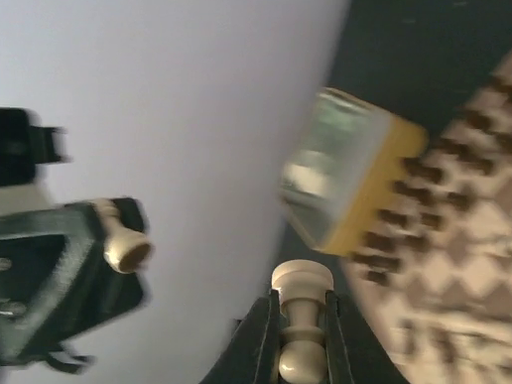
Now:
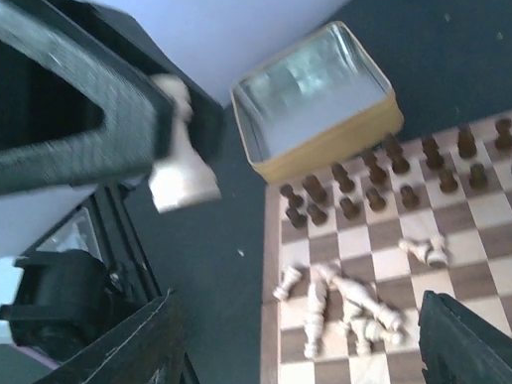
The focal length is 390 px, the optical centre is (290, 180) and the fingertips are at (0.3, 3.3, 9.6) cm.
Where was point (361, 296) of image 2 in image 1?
[469, 323]
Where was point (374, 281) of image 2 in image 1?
[479, 300]
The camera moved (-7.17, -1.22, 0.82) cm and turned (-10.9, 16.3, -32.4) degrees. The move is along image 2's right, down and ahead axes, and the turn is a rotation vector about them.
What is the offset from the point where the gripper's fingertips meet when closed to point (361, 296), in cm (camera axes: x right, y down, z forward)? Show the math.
In image 1: (469, 323)
Lens distortion: small
Corrected for the turn = (469, 323) rotated by (10.9, -16.3, 32.4) degrees = (275, 277)
Disparity in x = 275 - 361 = -86 px
Pixels from centre = 275 - 290 = -15 px
Depth = (focal length × move right - pixels from centre × move ahead) / disparity = (390 × (-7.17) - (-15) × 0.82) / (-86) = (-2796.3 - (-12.3)) / (-86) = -2784 / (-86) = 32.4 cm
Right of the camera = (x - centre x) × depth / focal length = (361 - 290) × 32.4 / 390 = 5.9 cm
Down from the camera = (y - centre y) × depth / focal length = (296 - 180) × 32.4 / 390 = 9.6 cm
Offset = (right, down, depth) - fingertips = (5.9, 9.6, 32.4) - (0.3, 3.3, 9.6) = (5.6, 6.3, 22.8) cm
Between the fingers? no
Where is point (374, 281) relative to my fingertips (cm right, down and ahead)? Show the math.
In image 1: (479, 300)
Lens distortion: small
Corrected for the turn = (479, 300) rotated by (10.9, -16.3, 32.4) degrees = (293, 264)
Disparity in x = 293 - 374 = -81 px
Pixels from centre = 293 - 290 = 3 px
Depth = (focal length × move right - pixels from centre × move ahead) / disparity = (390 × (-7.17) - 3 × 0.82) / (-81) = (-2796.3 - 2.46) / (-81) = -2798.76 / (-81) = 34.6 cm
Right of the camera = (x - centre x) × depth / focal length = (374 - 290) × 34.6 / 390 = 7.5 cm
Down from the camera = (y - centre y) × depth / focal length = (281 - 180) × 34.6 / 390 = 9.0 cm
Offset = (right, down, depth) - fingertips = (7.5, 9.0, 34.6) - (0.3, 3.3, 9.6) = (7.2, 5.7, 25.0) cm
Between the fingers? no
